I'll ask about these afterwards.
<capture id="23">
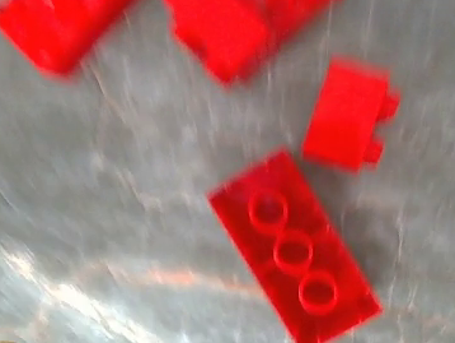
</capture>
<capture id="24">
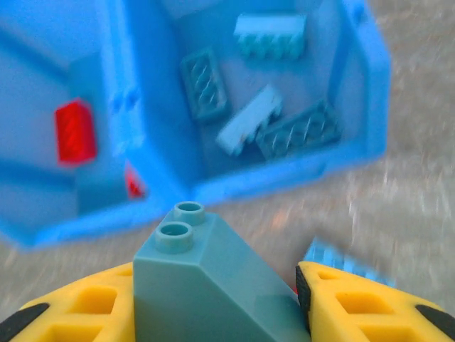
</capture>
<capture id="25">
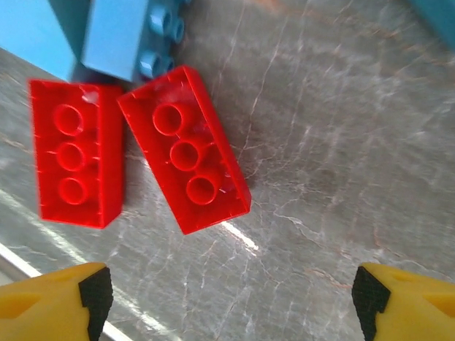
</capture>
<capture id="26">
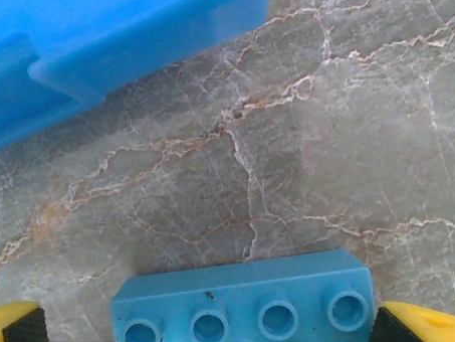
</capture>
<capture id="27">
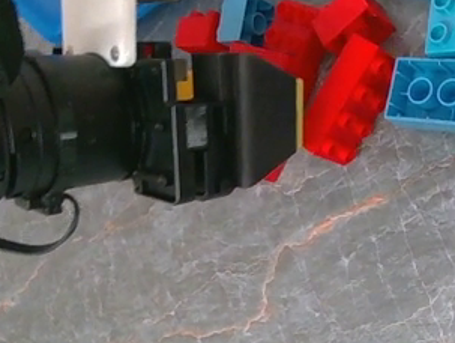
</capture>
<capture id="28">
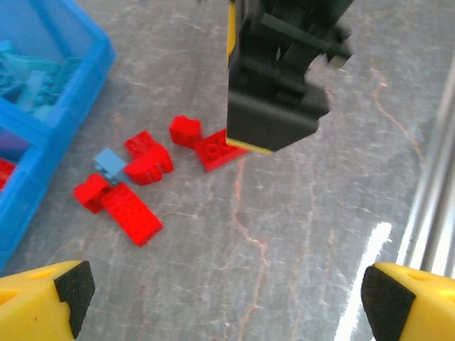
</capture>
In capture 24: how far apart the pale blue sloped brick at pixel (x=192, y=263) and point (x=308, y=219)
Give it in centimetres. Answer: The distance is about 18.9 centimetres.
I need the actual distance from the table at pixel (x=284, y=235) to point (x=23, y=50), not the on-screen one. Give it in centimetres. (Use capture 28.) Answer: Close to 42.0 centimetres.
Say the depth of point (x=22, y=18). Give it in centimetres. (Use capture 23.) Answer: Looks like 18.5 centimetres.
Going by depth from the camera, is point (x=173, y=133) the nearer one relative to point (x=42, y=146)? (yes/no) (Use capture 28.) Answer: No
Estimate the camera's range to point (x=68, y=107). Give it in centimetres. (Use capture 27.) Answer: Estimated at 23.7 centimetres.
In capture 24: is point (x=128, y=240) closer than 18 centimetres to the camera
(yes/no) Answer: No
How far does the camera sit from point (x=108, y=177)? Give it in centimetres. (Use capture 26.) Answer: Maybe 11.6 centimetres.
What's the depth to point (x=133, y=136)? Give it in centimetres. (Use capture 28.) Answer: 32.2 centimetres, roughly.
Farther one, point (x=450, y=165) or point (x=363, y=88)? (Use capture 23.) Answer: Point (x=450, y=165) sits farther back.
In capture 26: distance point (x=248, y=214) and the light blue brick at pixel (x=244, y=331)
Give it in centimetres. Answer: Approximately 3.2 centimetres.
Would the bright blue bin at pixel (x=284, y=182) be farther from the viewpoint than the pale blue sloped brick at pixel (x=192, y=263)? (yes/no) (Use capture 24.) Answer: Yes
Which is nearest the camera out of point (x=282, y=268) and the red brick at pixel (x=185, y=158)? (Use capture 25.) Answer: The red brick at pixel (x=185, y=158).
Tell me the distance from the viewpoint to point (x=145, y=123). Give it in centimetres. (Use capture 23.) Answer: About 19.7 centimetres from the camera.
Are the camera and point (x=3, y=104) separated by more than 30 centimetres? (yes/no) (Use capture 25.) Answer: No
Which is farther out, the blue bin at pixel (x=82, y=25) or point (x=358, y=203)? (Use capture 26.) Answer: That would be point (x=358, y=203).
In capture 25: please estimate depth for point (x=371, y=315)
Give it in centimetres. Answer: Close to 8.2 centimetres.
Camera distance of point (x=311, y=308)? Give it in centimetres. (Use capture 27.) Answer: Close to 32.9 centimetres.
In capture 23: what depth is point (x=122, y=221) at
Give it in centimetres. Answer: About 20.0 centimetres.
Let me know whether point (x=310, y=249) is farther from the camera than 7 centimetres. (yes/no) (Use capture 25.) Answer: Yes
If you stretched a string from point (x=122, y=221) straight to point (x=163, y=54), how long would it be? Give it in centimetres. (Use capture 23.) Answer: Best guess: 6.8 centimetres.
